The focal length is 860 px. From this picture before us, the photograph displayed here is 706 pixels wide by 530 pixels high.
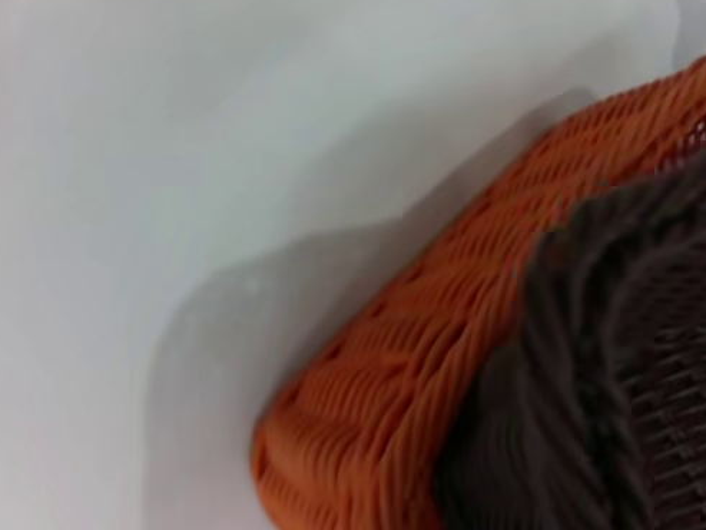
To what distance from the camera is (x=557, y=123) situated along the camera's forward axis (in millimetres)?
391

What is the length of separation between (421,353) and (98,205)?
0.323 ft

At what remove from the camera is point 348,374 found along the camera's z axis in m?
0.271

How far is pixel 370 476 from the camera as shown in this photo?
0.224 metres

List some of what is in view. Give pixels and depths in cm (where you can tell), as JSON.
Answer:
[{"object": "orange basket", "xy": [394, 413], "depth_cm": 23.5}, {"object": "brown basket", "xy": [695, 398]}]

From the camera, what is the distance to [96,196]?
231mm

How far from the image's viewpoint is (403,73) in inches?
12.20

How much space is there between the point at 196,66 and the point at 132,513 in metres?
0.131

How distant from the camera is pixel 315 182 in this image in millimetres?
288

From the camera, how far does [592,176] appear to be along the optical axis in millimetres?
294

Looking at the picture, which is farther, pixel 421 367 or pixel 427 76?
pixel 427 76

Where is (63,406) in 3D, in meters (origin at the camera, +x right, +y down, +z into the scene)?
(-0.077, 0.038, 0.236)

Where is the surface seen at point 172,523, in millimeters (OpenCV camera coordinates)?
(-55, 79, 271)

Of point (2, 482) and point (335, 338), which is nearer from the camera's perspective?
point (2, 482)

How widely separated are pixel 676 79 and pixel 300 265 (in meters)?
0.161

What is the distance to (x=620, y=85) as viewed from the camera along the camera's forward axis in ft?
1.411

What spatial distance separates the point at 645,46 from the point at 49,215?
12.96 inches
